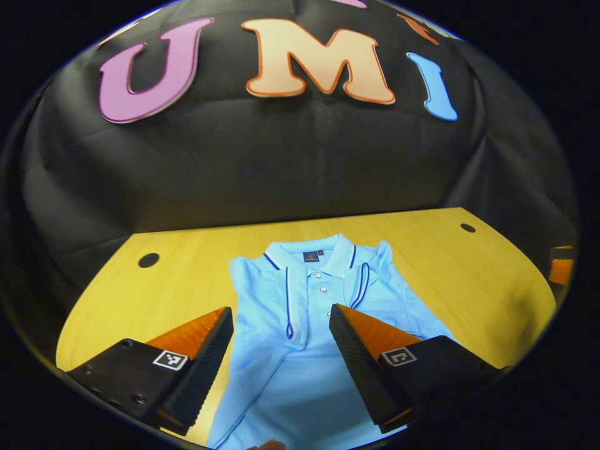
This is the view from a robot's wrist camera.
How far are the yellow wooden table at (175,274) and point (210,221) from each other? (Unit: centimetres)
18.1 centimetres.
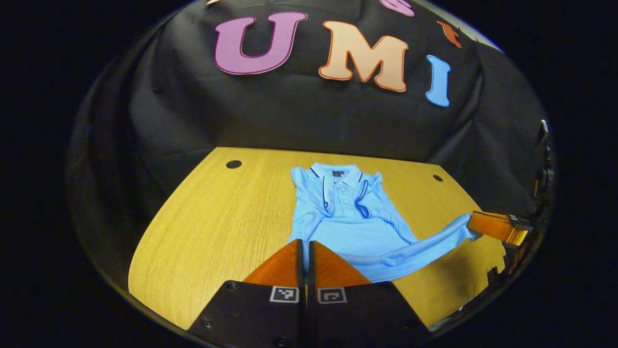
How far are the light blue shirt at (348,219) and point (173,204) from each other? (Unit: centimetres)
43.5 centimetres.
